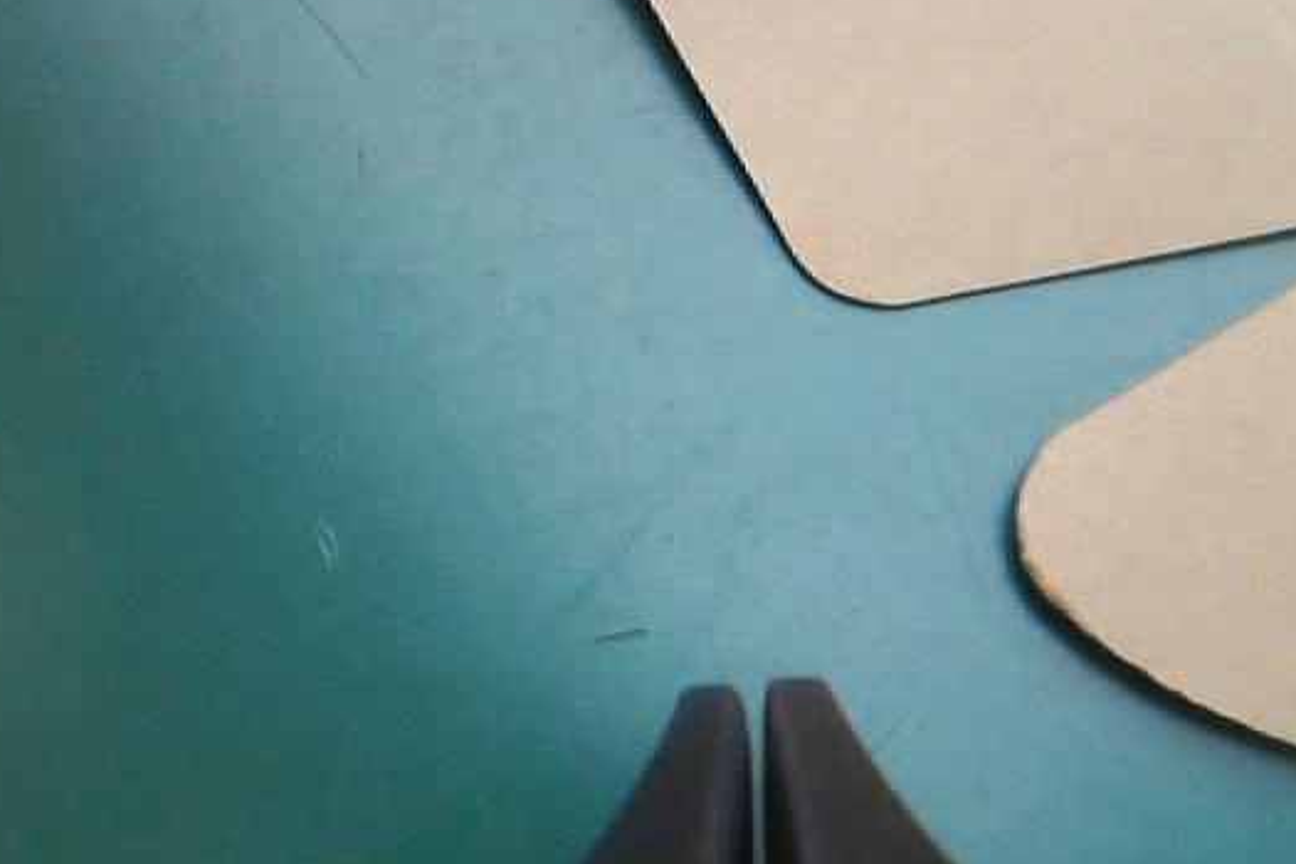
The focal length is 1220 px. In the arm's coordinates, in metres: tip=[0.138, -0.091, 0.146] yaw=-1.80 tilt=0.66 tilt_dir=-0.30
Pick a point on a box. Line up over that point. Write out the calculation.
Box: pixel (1072, 97)
Where the gripper would land: (731, 793)
Error right in the picture ~ 0.066 m
Error up in the picture ~ 0.124 m
Picture right, in the arm's axes = (cos(yaw), sin(yaw)) = (cos(-1.80), sin(-1.80)) = (-0.227, -0.974)
Picture up, in the arm's axes = (-sin(yaw), cos(yaw)) = (0.974, -0.227)
Move = error right * picture right + error up * picture up = 0.066 * (-0.227, -0.974) + 0.124 * (0.974, -0.227) = (0.106, -0.092) m
Goal = tip + move = (0.138, -0.091) + (0.106, -0.092) = (0.244, -0.183) m
Distance to move = sqrt(0.106**2 + (-0.092)**2) = 0.140 m
Lined up before the move (within 0.02 m)? 0.140 >= 0.02, so no
